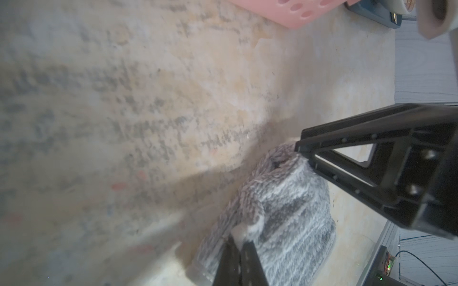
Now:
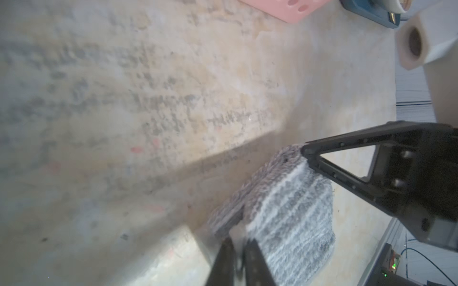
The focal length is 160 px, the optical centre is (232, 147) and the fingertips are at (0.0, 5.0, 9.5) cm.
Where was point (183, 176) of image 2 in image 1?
[173, 209]
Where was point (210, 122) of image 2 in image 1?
[205, 145]
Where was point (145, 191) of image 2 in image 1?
[129, 232]
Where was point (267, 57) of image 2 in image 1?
[267, 67]
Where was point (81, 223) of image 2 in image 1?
[52, 279]
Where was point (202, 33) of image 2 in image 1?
[194, 45]
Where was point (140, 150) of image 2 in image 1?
[122, 186]
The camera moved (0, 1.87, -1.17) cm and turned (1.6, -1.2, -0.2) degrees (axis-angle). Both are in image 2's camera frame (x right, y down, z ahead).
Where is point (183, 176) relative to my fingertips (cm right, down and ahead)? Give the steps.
In image 1: (173, 209)
Lens distortion: small
Corrected for the turn = (173, 209) rotated by (-1.6, 1.2, 0.2) degrees = (176, 214)
Parallax in y = 214 - 176 = 38 px
Pixels from centre = 214 - 147 = 67 px
Depth = (focal length * move down - pixels from centre * move ahead) / parallax = (160 * 1.87 - 67 * (-1.17)) / 38 = (299.2 - (-78.39)) / 38 = 377.59 / 38 = 9.9 cm
Right of the camera = (x - centre x) * depth / focal length = (183 - 232) * 9.9 / 160 = -3.0 cm
Down from the camera = (y - centre y) * depth / focal length = (176 - 147) * 9.9 / 160 = 1.8 cm
Offset = (right, down, depth) - fingertips = (-3.0, 1.8, 9.9) - (0.0, 5.0, 9.5) = (-3.0, -3.2, 0.4) cm
Between the fingers? no
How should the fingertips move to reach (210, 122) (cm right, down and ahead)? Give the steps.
In image 1: (205, 145)
Lens distortion: small
Corrected for the turn = (205, 145) rotated by (-1.6, 1.2, 0.2) degrees = (208, 149)
Parallax in y = 149 - 122 = 27 px
Pixels from centre = 149 - 147 = 2 px
Depth = (focal length * move down - pixels from centre * move ahead) / parallax = (160 * 1.87 - 2 * (-1.17)) / 27 = (299.2 - (-2.34)) / 27 = 301.54 / 27 = 11.2 cm
Right of the camera = (x - centre x) * depth / focal length = (210 - 232) * 11.2 / 160 = -1.5 cm
Down from the camera = (y - centre y) * depth / focal length = (122 - 147) * 11.2 / 160 = -1.8 cm
Offset = (right, down, depth) - fingertips = (-1.5, -1.8, 11.2) - (0.0, 5.0, 9.5) = (-1.5, -6.8, 1.7) cm
Between the fingers? no
